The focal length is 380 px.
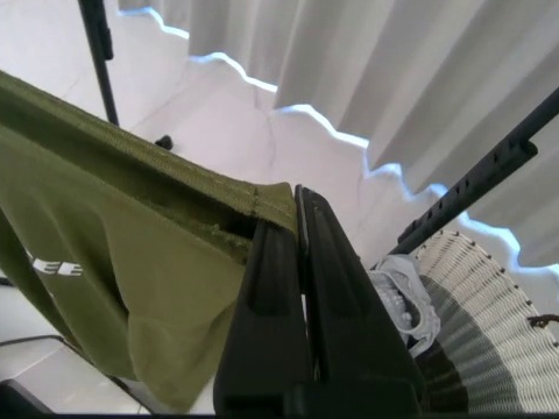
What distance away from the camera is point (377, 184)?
1.377m

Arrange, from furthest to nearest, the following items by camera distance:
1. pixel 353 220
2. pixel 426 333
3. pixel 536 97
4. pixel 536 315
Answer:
pixel 353 220 > pixel 536 97 > pixel 536 315 > pixel 426 333

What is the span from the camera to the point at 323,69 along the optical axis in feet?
4.308

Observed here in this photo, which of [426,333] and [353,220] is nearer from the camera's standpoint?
[426,333]

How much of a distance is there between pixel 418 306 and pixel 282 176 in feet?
2.522

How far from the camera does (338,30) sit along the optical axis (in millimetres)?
1187

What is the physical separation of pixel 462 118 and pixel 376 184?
14.31 inches

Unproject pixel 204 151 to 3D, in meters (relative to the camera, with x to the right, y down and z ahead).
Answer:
(-0.258, -0.196, 1.281)

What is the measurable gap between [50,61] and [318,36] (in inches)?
38.36

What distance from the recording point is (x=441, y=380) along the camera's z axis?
0.915 metres

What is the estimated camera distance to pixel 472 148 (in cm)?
116.8

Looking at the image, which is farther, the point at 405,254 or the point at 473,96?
the point at 473,96

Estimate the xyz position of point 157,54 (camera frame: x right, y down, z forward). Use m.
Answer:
(-0.484, -0.617, 1.474)

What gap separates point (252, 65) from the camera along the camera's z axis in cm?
146.3

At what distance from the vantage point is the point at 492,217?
131.2cm

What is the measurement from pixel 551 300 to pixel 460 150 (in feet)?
1.970

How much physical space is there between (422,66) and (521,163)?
2.403ft

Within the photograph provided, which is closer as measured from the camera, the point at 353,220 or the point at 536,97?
the point at 536,97

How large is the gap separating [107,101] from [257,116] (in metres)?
0.643

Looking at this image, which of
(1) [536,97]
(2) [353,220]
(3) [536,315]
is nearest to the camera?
(3) [536,315]

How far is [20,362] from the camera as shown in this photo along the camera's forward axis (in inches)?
25.47

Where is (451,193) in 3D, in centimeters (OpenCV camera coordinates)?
(25.8, -2.4, 58.1)

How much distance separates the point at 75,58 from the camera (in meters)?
1.369
